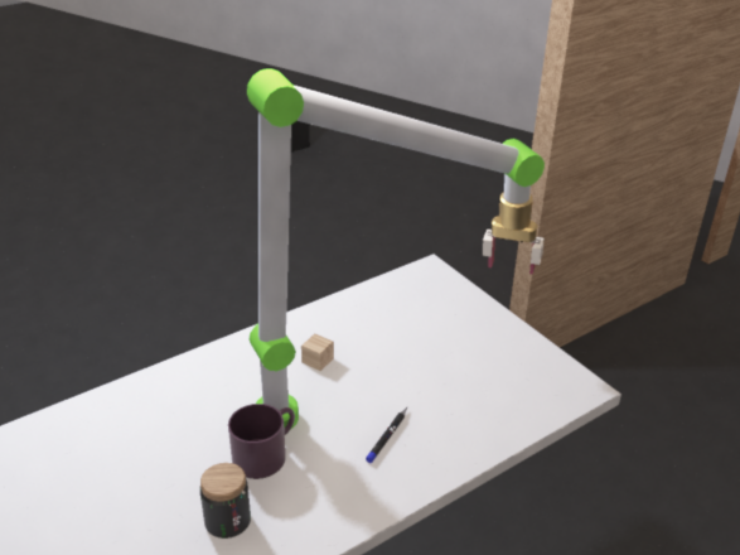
Prompt: Need to know the nearer one: the mug located at x=256, y=429 or the jar located at x=225, y=500.
Response: the jar

Prompt: Need to know the nearer one: the cube located at x=317, y=352 or the surface at x=499, y=501.
Response: the cube located at x=317, y=352

Prompt: Need to know the nearer one: the surface at x=462, y=339 or the surface at x=236, y=426.
Response: the surface at x=236, y=426

Prompt: Quick one: depth of the marker located at x=386, y=437? In m, please.
Response: 1.52 m

Prompt: Is the surface at x=245, y=341 set back farther from the camera than the surface at x=673, y=356? (yes/no)
Response: no

Prompt: Where along the depth axis is the surface at x=357, y=439, counting from the camera? In m, please.
Response: 1.53 m

Prompt: What's the camera's distance to the surface at x=312, y=336? In m, please.
Response: 1.69 m

